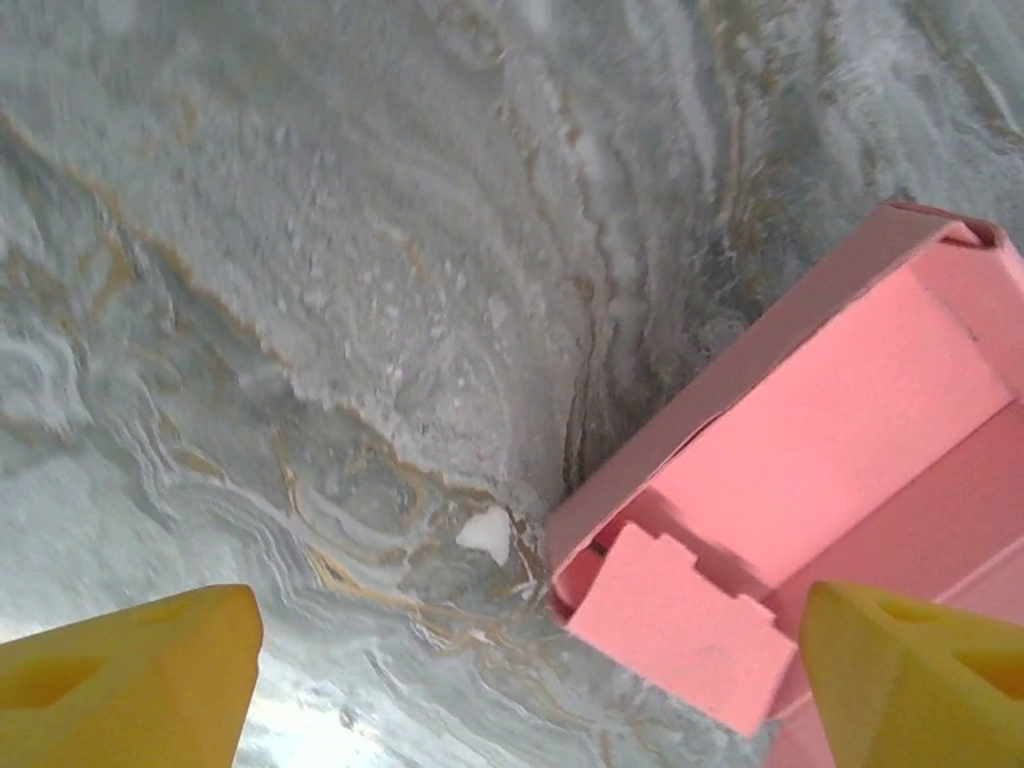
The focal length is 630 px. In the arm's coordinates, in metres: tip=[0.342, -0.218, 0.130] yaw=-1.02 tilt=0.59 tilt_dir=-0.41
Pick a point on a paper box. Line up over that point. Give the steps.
Paper box: pixel (848, 444)
Spot straight below the gripper: (350, 461)
Error right in the image ≈ 0.156 m
Error up in the image ≈ -0.001 m
Image right, in the arm's axes = (cos(yaw), sin(yaw)) = (cos(-1.02), sin(-1.02)) = (0.523, -0.852)
Image up, in the arm's axes = (-sin(yaw), cos(yaw)) = (0.852, 0.523)
Move = error right * image right + error up * image up = 0.156 * (0.523, -0.852) + (-0.001) * (0.852, 0.523) = (0.081, -0.133) m
Goal = tip + move = (0.342, -0.218) + (0.081, -0.133) = (0.423, -0.351) m
Distance to move = sqrt(0.081^2 + (-0.133)^2) = 0.156 m
Lined up to begin with (within 0.02 m)? 0.156 >= 0.02, so no
